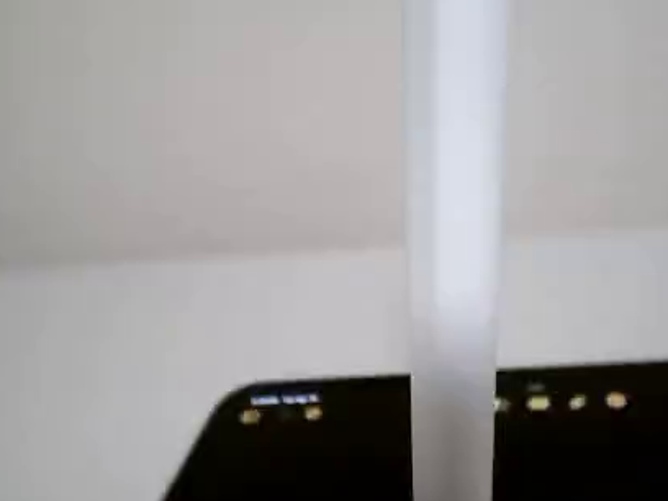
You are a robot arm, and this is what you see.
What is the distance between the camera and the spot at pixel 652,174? 33.4 cm
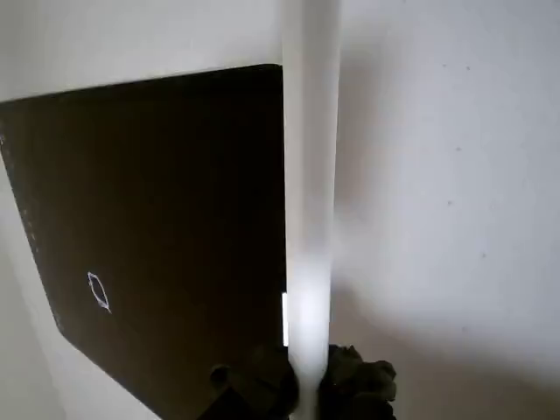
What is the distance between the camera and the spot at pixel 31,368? 47.7 cm
